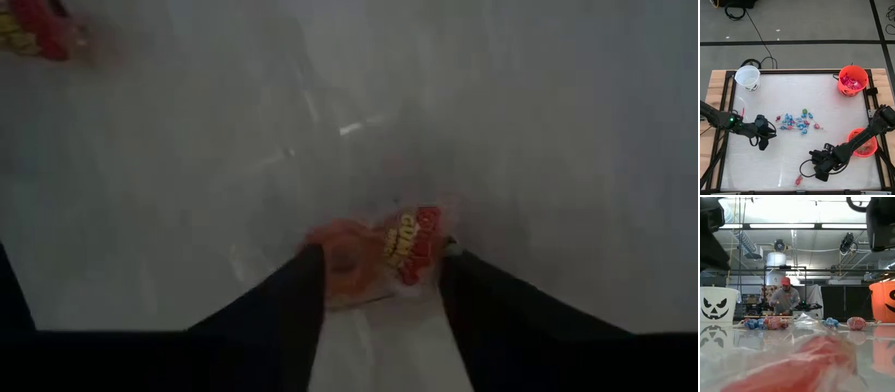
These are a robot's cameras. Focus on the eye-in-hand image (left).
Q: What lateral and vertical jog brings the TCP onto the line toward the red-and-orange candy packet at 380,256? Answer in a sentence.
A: That's 0.2 cm left and 0.7 cm up.
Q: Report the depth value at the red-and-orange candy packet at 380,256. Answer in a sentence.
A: Its depth is about 9.6 cm.
